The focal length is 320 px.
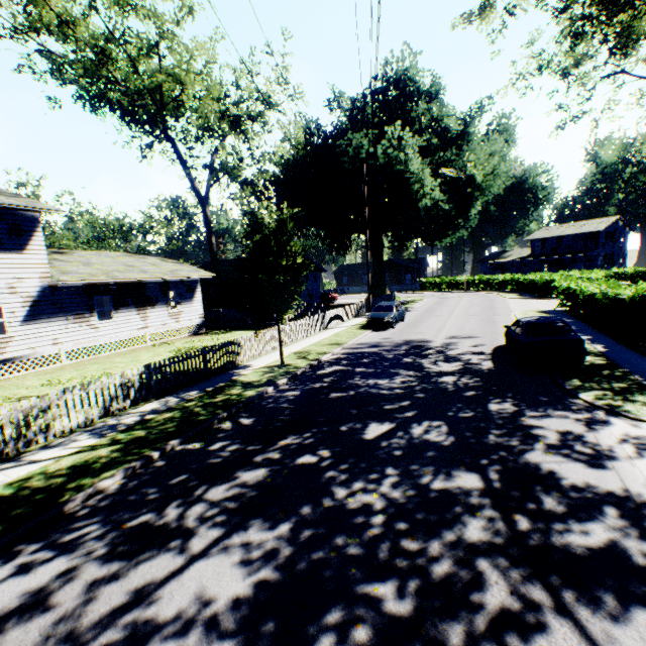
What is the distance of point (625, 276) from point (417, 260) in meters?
38.2

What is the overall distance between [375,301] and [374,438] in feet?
91.2

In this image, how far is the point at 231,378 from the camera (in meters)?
12.9

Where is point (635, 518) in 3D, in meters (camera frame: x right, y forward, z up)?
(4.58, 4.73, -2.86)

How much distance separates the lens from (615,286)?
16.6 metres

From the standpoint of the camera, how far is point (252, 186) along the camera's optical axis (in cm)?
3070

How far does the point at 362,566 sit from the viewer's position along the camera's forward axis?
4.27 m

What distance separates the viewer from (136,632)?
3.65m

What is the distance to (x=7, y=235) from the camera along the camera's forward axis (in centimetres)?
1550

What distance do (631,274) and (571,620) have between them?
50.7 meters

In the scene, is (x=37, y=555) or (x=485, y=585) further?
(x=37, y=555)

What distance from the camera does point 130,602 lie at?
4.01 metres

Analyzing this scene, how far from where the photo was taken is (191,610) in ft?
12.7

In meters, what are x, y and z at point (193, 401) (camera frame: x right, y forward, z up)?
(-4.24, 10.56, -2.56)

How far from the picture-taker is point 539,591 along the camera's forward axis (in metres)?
3.78

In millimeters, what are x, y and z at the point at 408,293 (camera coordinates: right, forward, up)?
(14738, 55812, 5145)

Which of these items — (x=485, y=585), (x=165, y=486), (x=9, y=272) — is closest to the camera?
(x=485, y=585)

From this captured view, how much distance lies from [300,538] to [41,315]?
61.9 feet

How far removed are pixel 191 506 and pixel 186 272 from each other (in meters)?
21.6

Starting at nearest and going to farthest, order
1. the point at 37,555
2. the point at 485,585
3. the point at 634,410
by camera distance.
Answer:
the point at 485,585 < the point at 37,555 < the point at 634,410

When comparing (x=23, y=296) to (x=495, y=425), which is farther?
(x=23, y=296)

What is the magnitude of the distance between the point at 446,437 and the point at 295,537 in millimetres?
4153

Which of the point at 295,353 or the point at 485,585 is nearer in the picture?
the point at 485,585
